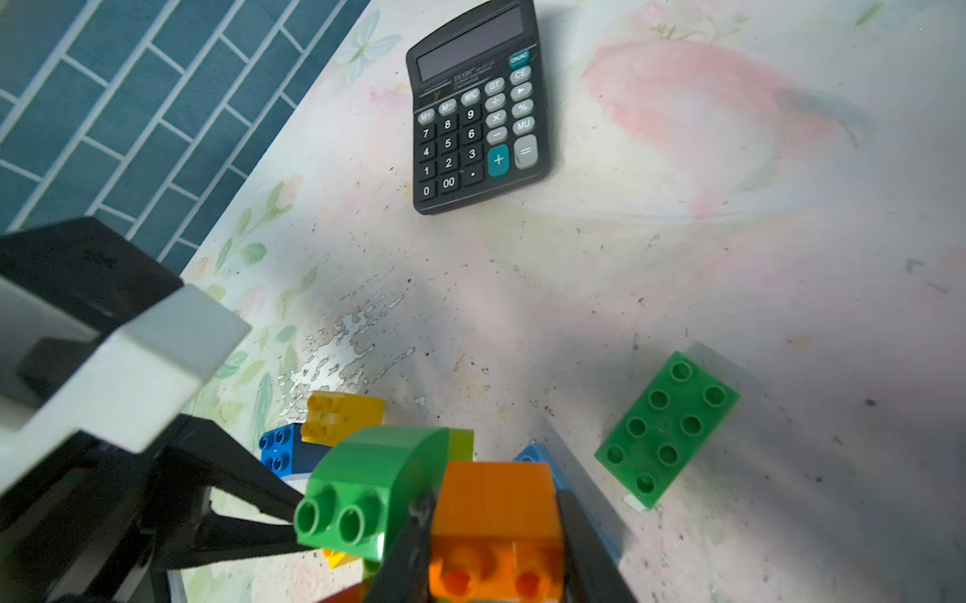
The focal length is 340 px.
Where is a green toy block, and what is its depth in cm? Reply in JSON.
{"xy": [675, 415], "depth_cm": 16.1}
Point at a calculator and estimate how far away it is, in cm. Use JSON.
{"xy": [481, 149], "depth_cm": 27.2}
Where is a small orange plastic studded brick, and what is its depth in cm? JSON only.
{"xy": [340, 413], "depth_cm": 22.7}
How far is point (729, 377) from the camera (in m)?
0.17
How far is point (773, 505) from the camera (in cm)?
15.2
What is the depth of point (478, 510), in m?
0.08
